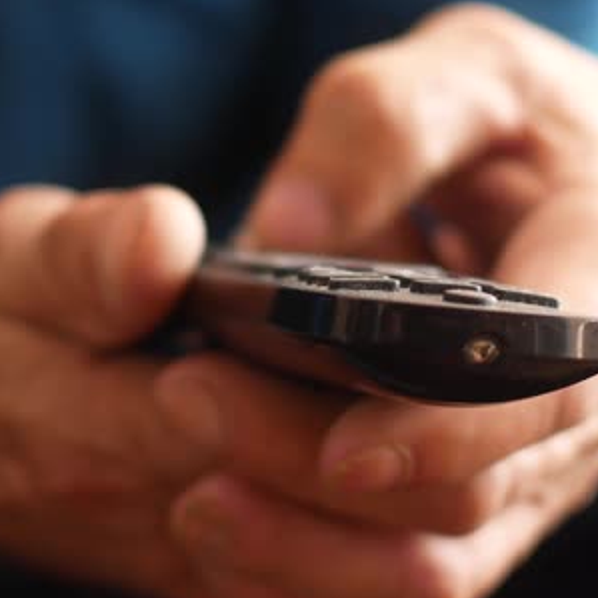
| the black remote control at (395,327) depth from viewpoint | 301 millimeters |
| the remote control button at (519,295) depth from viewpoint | 312 millimeters |
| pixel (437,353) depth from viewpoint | 300 millimeters |
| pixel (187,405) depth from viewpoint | 409 millimeters |
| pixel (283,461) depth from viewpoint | 392 millimeters |
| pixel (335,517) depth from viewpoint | 408 millimeters |
